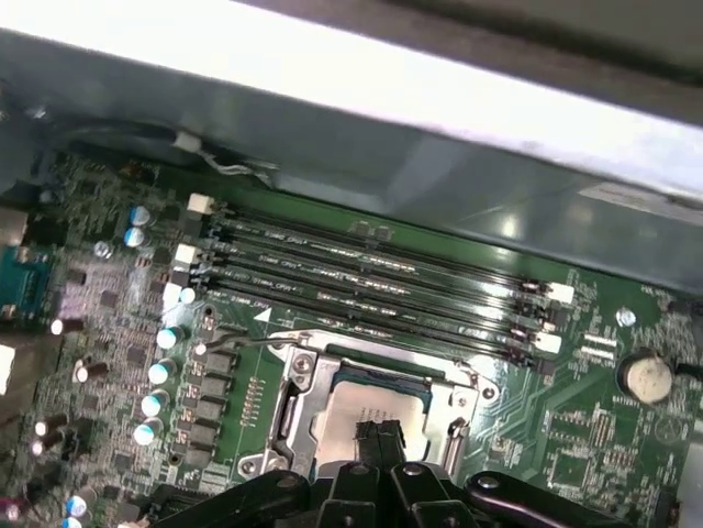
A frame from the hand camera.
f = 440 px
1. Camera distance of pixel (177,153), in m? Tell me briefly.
It's roughly 0.163 meters from the lens.
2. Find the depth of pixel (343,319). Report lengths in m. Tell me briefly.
Close to 0.188 meters.
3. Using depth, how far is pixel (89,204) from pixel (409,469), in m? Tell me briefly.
Best guess: 0.168 meters.
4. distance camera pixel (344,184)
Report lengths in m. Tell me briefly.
Around 0.163 meters.
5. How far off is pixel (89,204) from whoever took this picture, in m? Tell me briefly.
It's 0.186 meters away.
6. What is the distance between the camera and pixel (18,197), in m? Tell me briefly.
0.166 meters from the camera.
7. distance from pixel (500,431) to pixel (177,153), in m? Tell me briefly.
It comes to 0.178 meters.
